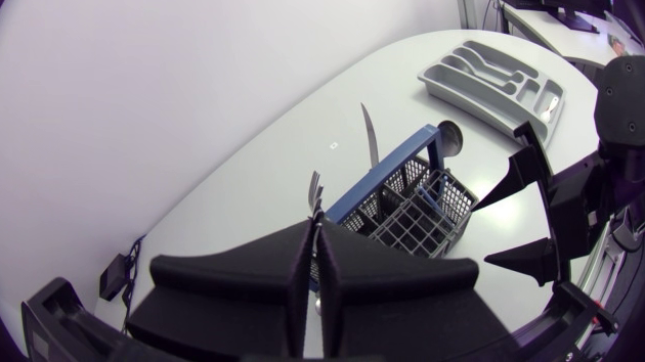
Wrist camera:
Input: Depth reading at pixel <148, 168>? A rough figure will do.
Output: 59 cm.
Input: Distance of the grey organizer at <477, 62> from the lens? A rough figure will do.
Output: 49 cm.
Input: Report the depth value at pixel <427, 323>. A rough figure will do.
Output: 3 cm.
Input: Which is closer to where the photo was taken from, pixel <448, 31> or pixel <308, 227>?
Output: Pixel <308, 227>.
